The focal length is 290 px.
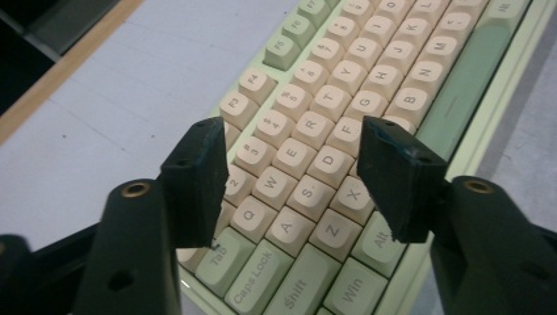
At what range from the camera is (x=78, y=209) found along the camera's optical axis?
217mm

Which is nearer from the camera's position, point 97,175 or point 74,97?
point 97,175

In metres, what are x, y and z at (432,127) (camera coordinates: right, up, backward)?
(0.072, 0.014, -0.132)

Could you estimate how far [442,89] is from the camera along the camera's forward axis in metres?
0.144

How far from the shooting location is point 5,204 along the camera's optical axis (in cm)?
24.4

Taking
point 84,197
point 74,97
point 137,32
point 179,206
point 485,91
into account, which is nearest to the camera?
point 179,206

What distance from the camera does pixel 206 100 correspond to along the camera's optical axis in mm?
230

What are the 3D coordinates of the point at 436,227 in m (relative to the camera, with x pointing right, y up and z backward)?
(0.044, -0.019, -0.079)

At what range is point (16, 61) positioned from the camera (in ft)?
4.036

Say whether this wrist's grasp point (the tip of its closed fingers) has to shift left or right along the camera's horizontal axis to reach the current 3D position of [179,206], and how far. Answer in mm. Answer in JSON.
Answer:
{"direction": "left", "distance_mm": 32}

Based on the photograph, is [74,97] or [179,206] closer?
[179,206]

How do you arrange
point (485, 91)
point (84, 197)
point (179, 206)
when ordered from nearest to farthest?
point (179, 206), point (485, 91), point (84, 197)

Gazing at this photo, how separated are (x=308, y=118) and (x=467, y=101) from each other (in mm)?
76

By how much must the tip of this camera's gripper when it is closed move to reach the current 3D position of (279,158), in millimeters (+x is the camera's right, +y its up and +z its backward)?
(-5, -5, -38)

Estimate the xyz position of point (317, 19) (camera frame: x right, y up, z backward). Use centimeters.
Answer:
(2.5, 8.9, -18.2)

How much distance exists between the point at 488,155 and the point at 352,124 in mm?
73

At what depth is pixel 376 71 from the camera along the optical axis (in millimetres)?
154

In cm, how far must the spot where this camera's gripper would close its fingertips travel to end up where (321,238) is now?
4.4

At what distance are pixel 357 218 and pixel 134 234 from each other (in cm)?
9.2

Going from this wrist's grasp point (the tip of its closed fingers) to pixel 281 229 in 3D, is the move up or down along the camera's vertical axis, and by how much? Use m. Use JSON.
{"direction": "down", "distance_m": 0.037}

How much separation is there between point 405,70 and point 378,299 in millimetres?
115

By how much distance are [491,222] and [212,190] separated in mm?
73

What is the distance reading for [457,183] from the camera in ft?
0.247

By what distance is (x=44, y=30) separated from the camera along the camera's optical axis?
49.18 inches

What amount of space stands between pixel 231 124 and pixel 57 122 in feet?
0.736

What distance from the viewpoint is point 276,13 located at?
25.5 centimetres

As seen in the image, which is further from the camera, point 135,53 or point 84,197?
point 135,53
